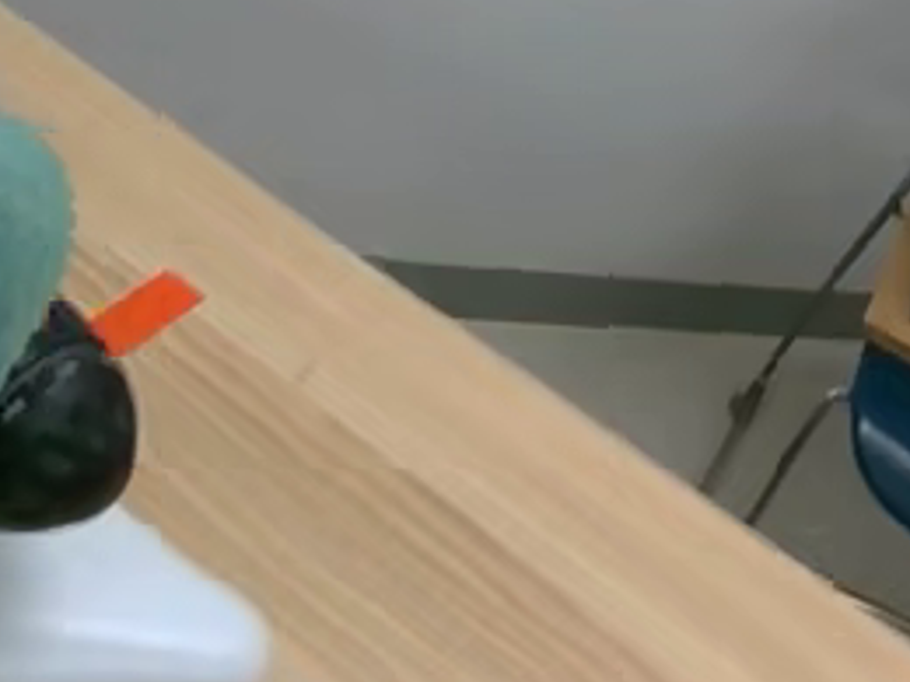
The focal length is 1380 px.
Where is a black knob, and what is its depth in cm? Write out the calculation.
Location: (43, 466)
Endpoints: (8, 530), (111, 359)
Apparent size = √((111 − 8)² + (530 − 359)²) = 200 px
True size ≈ 4.3 cm
Distance = focal length × true size / apparent size = 1380 × 4.3 / 200 = 29.7 cm
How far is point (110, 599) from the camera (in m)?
0.37
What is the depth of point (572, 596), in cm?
48.5
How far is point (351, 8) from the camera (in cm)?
125.8
